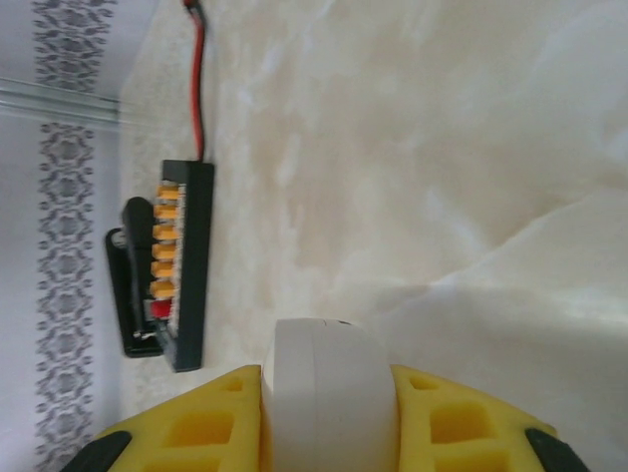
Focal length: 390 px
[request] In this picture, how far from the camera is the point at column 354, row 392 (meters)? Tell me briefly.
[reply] From the lens, the point at column 354, row 392 is about 0.074 m away.
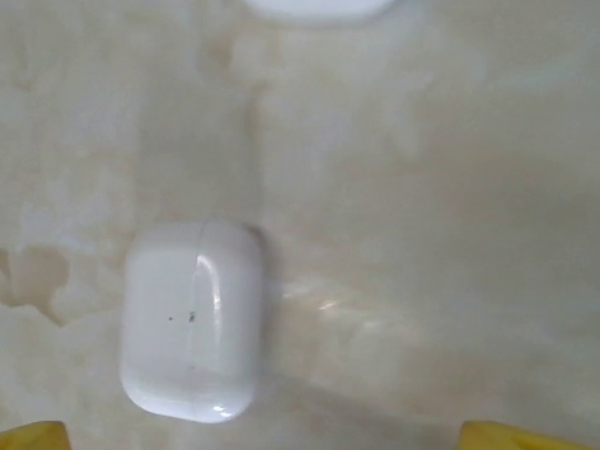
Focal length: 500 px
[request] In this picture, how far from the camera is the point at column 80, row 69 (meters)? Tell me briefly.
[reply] From the lens, the point at column 80, row 69 is about 0.188 m away.
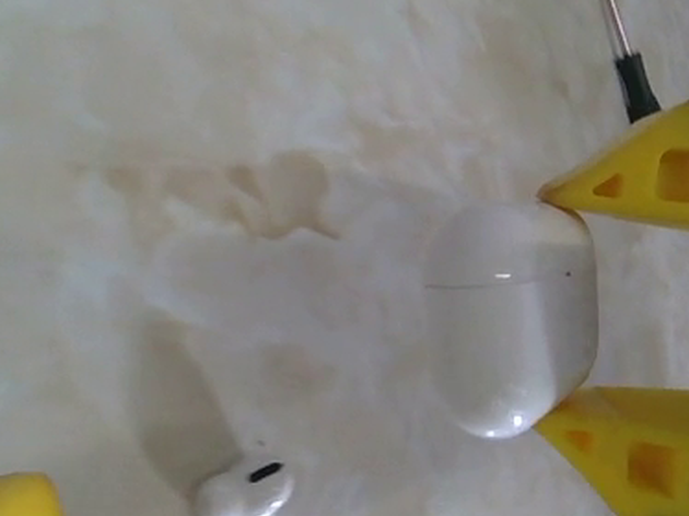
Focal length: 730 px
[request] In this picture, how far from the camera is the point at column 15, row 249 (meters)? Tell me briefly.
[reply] From the lens, the point at column 15, row 249 is about 0.155 m away.
